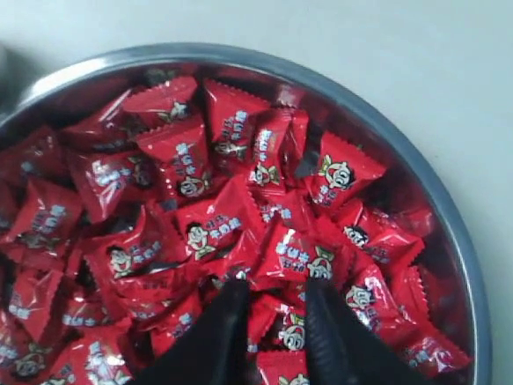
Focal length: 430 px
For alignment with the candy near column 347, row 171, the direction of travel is right.
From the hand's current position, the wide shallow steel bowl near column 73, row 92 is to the left.
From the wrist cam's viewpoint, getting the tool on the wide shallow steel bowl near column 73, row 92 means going up.
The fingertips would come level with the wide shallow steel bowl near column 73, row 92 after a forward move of 7.6 cm.
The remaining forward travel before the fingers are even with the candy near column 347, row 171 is 7.2 cm.
